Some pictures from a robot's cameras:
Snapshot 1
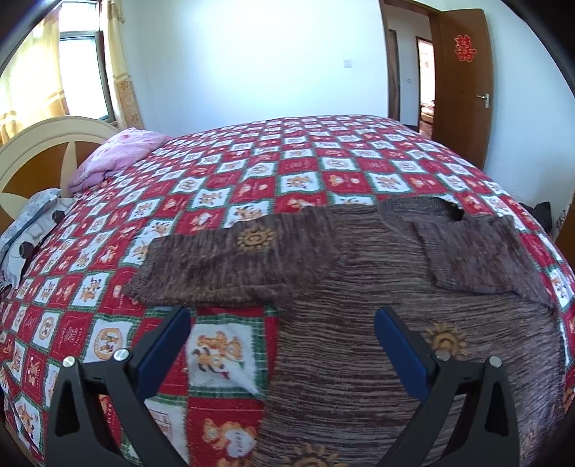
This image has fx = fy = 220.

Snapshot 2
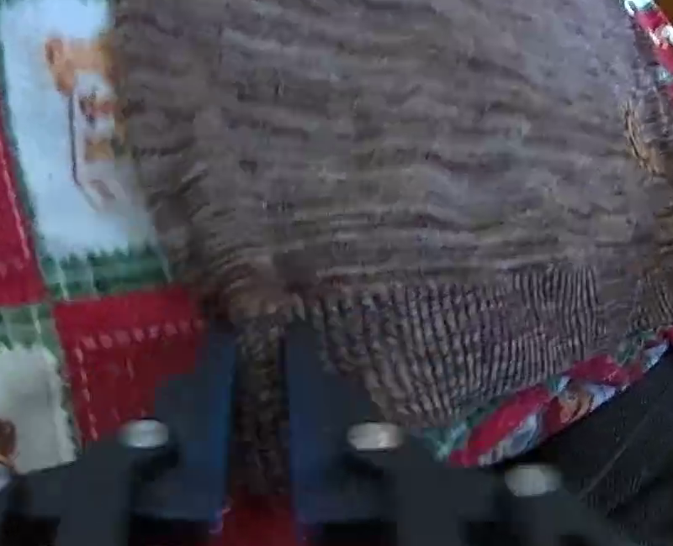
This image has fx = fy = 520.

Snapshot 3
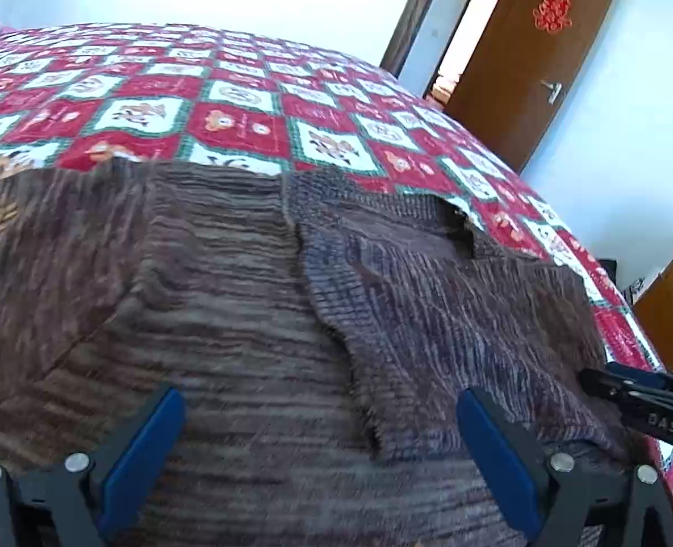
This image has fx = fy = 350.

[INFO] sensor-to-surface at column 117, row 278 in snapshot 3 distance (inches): 4.8
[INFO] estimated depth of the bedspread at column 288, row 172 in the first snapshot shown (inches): 18.8
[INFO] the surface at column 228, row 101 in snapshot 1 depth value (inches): 72.2
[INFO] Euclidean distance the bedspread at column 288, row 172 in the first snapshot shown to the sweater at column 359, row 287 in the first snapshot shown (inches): 13.3
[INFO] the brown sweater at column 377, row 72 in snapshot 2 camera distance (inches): 6.2
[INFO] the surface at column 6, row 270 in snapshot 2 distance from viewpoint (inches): 3.6
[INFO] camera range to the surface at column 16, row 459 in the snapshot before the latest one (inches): 3.3
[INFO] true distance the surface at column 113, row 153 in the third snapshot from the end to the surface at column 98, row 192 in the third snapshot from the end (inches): 12.6
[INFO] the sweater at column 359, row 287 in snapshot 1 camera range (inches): 8.7
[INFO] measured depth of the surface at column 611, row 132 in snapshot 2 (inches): 9.9
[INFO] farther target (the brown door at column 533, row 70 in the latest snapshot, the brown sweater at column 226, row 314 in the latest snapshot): brown door
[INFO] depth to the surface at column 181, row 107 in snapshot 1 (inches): 71.8
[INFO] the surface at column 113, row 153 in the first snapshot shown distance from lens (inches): 33.4
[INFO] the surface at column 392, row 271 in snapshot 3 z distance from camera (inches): 8.0
